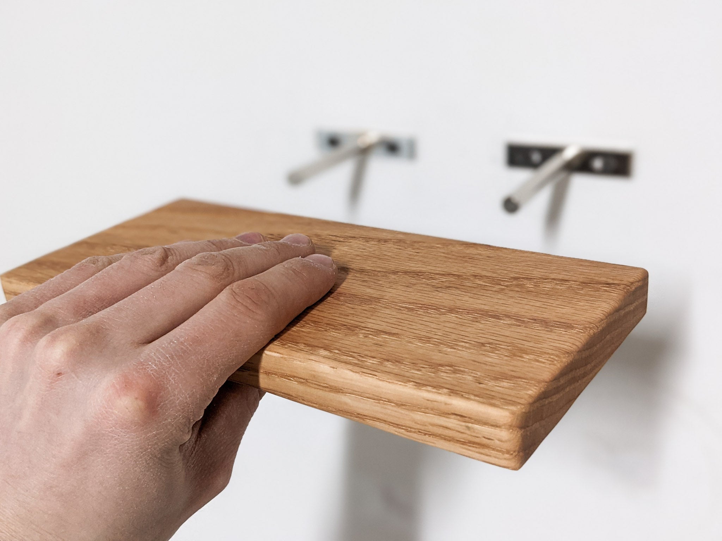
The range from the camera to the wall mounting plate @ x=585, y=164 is 25.3 inches.
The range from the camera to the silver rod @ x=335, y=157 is 27.7 inches.
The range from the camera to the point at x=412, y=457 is 31.9 inches.
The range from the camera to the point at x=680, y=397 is 26.3 inches.
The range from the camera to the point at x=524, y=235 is 27.1 inches.
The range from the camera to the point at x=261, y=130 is 30.5 inches.
